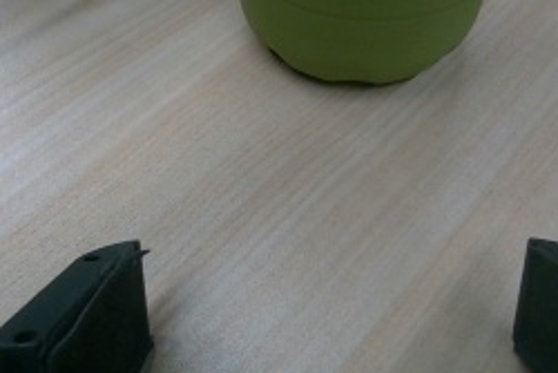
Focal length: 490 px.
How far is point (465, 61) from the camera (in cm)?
14.6
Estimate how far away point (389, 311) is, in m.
0.11
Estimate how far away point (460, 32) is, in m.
0.13
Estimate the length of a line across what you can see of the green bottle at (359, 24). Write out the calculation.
True size ≈ 6.1 cm
Edge pixels: (248, 24), (472, 24)
Apparent size = 472 - 248 = 224 px
